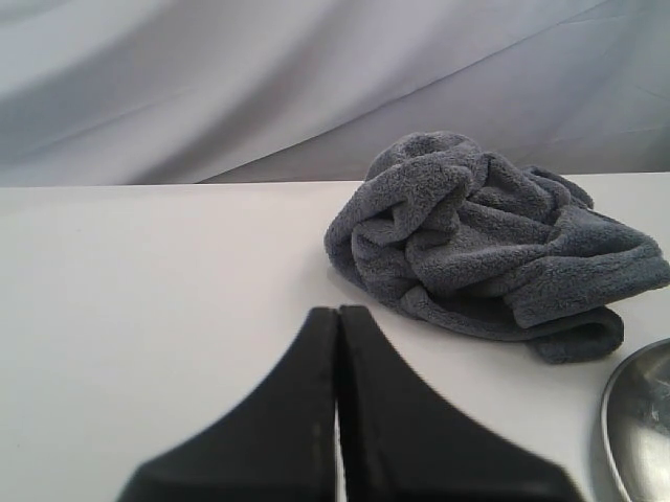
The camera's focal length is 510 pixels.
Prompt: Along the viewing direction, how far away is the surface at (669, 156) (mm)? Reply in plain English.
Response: The camera sees the surface at (669, 156) at a depth of 1187 millimeters.

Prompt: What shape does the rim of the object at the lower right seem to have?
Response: Round

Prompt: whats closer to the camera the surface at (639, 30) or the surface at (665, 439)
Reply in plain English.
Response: In the comparison between the surface at (639, 30) and the surface at (665, 439), the closer to the camera is the surface at (665, 439).

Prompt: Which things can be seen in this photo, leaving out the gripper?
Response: Grey towel, shiny metal dish, white table, pale sheet

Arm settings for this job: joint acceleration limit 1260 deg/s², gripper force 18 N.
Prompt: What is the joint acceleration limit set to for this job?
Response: 1260 deg/s²

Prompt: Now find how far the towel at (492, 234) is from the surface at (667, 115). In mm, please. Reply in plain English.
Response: A string stretched from the surface at (667, 115) to the towel at (492, 234) would measure 963 millimeters.

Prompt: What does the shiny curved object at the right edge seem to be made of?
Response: It seems to be made of metal.

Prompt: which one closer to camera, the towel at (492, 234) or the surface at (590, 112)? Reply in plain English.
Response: In the comparison between the towel at (492, 234) and the surface at (590, 112), the closer to the camera is the towel at (492, 234).

